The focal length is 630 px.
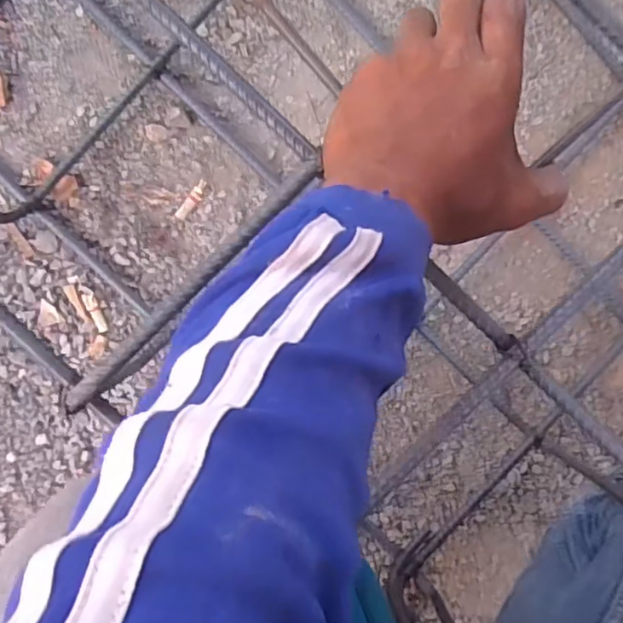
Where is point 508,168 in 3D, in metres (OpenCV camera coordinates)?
(0.096, -0.070, 0.307)

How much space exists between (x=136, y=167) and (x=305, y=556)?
51.3 cm

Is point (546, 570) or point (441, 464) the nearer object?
point (546, 570)

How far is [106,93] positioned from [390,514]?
49.9 cm

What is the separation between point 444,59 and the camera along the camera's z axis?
290 millimetres

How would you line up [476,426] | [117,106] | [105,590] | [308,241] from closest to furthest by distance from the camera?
[105,590] < [308,241] < [117,106] < [476,426]

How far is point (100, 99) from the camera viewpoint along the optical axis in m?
0.589

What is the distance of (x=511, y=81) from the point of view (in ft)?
0.963

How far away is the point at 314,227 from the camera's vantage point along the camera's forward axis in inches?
8.73

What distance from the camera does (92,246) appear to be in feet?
1.942

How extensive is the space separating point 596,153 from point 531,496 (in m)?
0.355

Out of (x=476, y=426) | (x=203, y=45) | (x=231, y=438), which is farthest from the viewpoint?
(x=476, y=426)

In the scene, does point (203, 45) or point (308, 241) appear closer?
point (308, 241)

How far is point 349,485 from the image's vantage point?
0.181 m

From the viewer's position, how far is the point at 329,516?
16.4 centimetres

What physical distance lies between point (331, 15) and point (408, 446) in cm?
43.1

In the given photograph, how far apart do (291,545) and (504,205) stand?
0.219 meters

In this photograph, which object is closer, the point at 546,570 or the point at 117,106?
the point at 546,570

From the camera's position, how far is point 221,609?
12.9 cm

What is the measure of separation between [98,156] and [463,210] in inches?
16.18

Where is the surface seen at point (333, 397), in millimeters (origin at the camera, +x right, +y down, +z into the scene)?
(6, 25, 186)

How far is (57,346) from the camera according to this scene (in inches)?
23.38

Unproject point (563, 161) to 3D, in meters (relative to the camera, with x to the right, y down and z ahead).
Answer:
(0.249, -0.148, 0.623)
